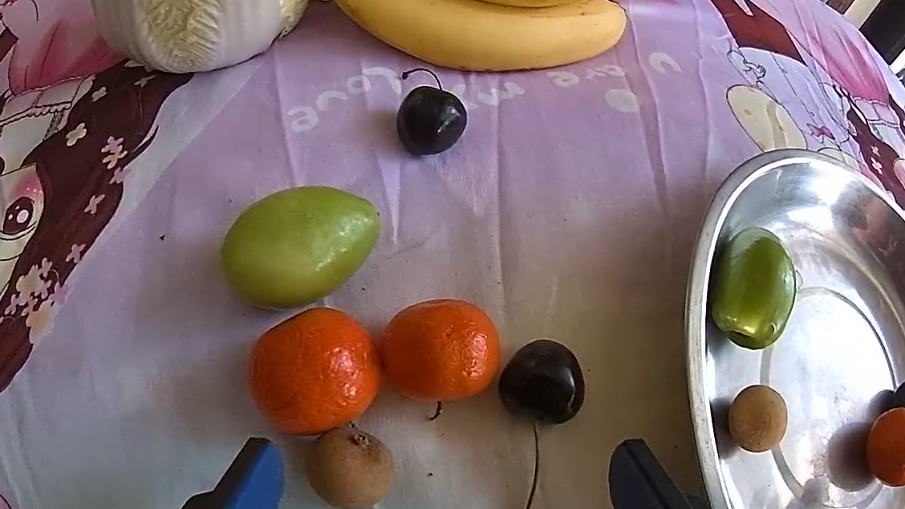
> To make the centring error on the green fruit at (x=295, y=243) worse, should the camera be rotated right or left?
right
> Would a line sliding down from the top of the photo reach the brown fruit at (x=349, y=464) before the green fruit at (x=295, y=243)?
no
